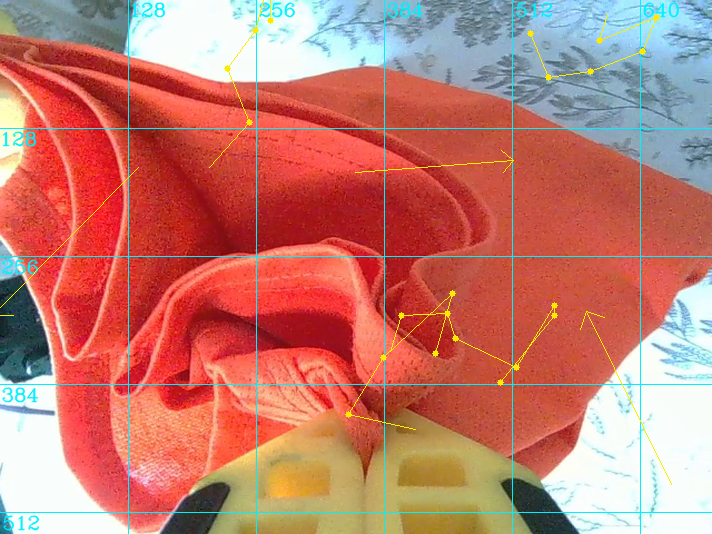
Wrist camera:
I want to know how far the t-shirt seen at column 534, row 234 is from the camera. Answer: Approximately 8.3 inches.
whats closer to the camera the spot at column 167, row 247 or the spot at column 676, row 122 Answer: The spot at column 167, row 247.
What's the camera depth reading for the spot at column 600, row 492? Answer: Approximately 8.4 inches.
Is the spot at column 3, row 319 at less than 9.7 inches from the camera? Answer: No.
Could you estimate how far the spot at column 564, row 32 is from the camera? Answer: Approximately 9.0 inches.
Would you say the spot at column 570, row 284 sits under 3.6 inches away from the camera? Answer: No.
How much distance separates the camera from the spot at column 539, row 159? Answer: Approximately 8.7 inches.
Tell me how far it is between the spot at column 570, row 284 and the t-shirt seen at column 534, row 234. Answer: Approximately 1.2 inches.
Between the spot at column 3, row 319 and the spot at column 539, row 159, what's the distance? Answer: Approximately 15.7 inches.
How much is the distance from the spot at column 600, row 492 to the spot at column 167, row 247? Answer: Approximately 9.1 inches.
